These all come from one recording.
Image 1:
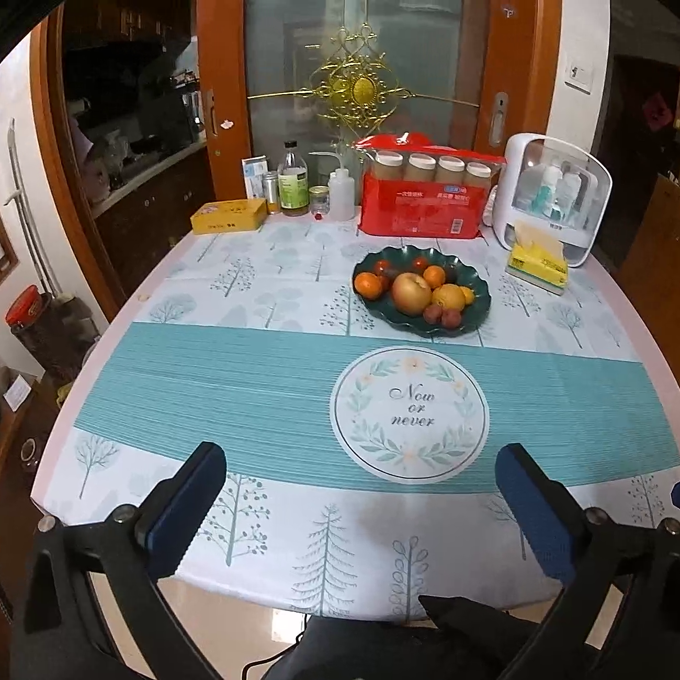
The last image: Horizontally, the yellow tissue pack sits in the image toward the right.
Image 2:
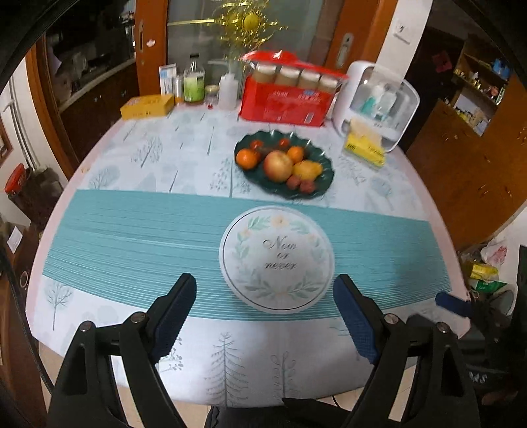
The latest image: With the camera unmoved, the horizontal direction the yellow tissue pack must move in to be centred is right.
